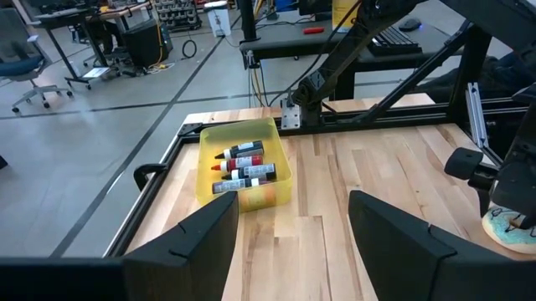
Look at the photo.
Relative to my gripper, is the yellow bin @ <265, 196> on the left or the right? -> left
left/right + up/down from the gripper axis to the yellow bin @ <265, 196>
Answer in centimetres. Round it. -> 2 cm left / 20 cm down
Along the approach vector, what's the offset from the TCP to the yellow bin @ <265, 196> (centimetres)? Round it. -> 36 cm
